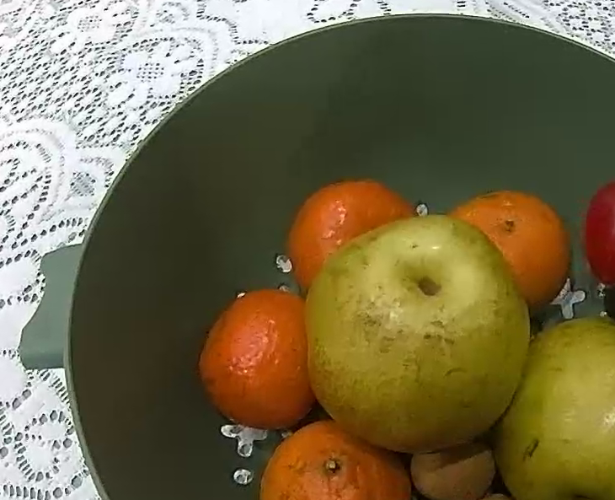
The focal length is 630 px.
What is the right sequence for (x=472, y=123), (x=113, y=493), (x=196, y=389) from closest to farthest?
1. (x=113, y=493)
2. (x=196, y=389)
3. (x=472, y=123)

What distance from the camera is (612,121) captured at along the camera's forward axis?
0.193 meters

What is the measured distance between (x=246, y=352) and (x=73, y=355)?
55 mm

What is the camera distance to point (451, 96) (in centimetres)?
21.4

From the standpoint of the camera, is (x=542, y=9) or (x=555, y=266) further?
(x=542, y=9)

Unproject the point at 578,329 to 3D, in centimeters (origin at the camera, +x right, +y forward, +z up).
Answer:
(7.8, 16.9, -2.2)

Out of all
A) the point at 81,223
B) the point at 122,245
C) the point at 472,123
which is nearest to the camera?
the point at 122,245

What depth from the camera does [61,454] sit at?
0.219m

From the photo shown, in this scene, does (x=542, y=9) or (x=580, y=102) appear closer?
(x=580, y=102)

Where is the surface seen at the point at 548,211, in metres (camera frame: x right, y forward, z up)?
(0.084, 0.210, 0.016)

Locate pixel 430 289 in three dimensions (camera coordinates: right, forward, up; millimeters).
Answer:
(30, 151, -9)

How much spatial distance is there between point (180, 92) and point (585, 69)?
0.193m

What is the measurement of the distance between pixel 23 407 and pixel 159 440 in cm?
10.1

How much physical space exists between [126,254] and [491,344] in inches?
4.01

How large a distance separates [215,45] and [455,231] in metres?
0.217

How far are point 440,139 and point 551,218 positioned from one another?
5.0 cm

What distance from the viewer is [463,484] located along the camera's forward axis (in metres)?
0.172

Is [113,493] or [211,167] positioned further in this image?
[211,167]

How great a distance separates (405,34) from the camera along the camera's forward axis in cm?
20.1

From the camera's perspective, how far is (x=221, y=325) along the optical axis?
0.636 ft

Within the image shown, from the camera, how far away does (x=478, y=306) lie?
0.146 meters

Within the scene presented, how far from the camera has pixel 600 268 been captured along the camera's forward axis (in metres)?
0.173

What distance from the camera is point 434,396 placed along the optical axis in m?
0.145
